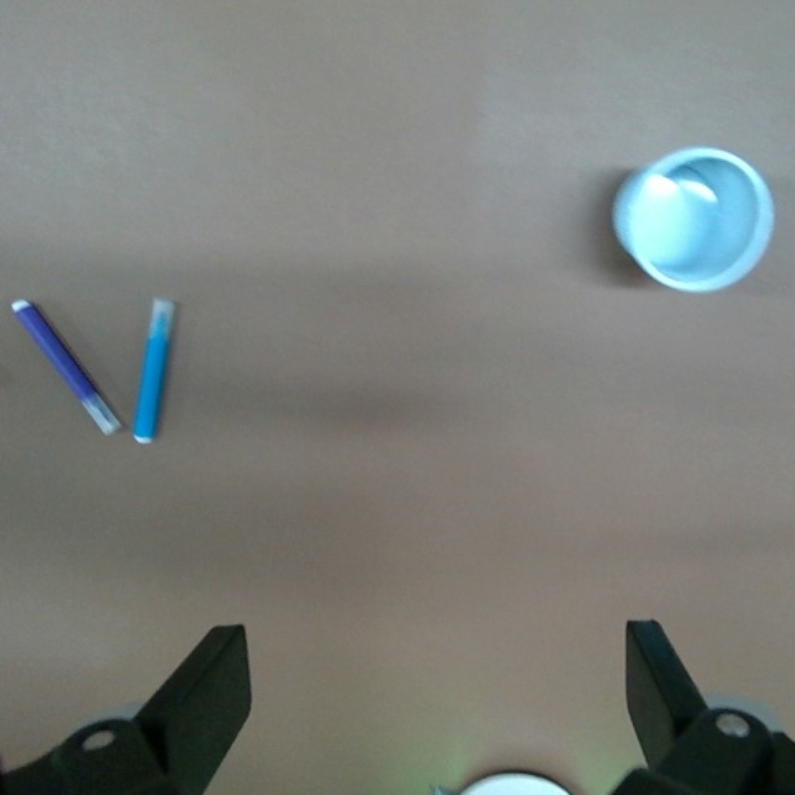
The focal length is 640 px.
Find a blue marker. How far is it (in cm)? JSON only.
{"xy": [148, 413], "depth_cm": 56.7}
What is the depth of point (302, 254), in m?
0.529
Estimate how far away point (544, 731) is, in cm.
66.2
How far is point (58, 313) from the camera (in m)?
0.553
